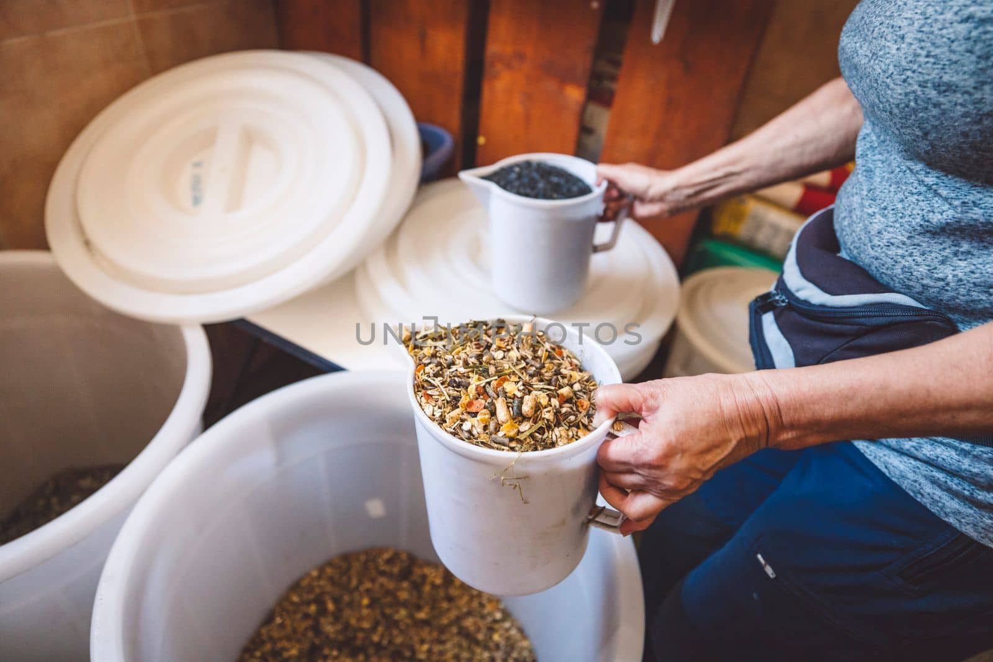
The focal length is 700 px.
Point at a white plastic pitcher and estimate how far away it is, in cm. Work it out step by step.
Location: (514, 492)
Edge pixels: (475, 585), (580, 334)
Size in pixels = sqrt((580 - 475)**2 + (585 - 334)**2) = 272 px
Physical size ~ 21.0 cm
Distance = focal length * physical size / size in pixels = 700 * 21.0 / 272 = 54.0 cm
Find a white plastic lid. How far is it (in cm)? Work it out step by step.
Location: (221, 188)
Edge pixels: (54, 250), (385, 125)
Size in pixels = sqrt((385 - 54)**2 + (250 - 125)**2) = 354 px
Physical size ~ 43.9 cm
Distance = focal length * physical size / size in pixels = 700 * 43.9 / 354 = 86.8 cm
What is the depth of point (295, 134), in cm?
91.0
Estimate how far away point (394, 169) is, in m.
0.872
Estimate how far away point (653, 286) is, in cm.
90.1
